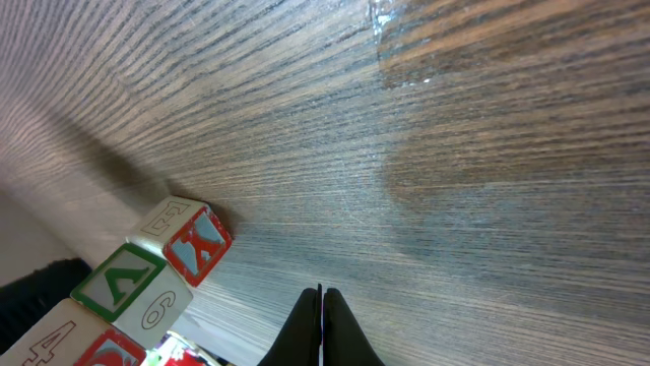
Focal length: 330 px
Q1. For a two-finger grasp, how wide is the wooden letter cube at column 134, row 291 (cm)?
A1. 4.0 centimetres

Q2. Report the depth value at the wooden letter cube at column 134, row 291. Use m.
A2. 0.131 metres

